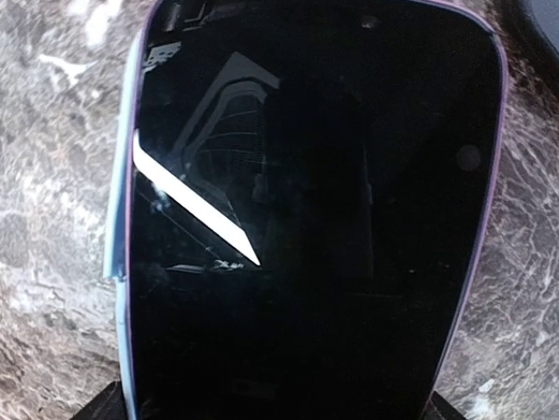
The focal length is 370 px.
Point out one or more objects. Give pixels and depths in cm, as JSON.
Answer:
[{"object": "pale blue phone case", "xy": [121, 292], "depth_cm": 8.7}]

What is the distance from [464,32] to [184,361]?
103 mm

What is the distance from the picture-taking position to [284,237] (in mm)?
78

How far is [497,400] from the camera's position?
99 mm

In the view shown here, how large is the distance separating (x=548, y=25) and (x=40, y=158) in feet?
0.457

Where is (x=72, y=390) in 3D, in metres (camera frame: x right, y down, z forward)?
(-0.064, 0.056, 0.092)

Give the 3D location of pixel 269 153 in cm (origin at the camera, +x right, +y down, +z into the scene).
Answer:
(-0.2, -1.2, 7.5)

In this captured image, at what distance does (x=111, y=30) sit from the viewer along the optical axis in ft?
0.256

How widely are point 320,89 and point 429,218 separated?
1.45 inches

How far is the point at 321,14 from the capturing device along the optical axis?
0.236 ft

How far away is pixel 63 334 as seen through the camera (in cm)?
8.9

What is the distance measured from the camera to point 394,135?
0.075m

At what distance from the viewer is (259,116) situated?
0.244 feet

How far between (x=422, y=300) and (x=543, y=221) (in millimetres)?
49

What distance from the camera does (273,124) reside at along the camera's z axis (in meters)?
0.075
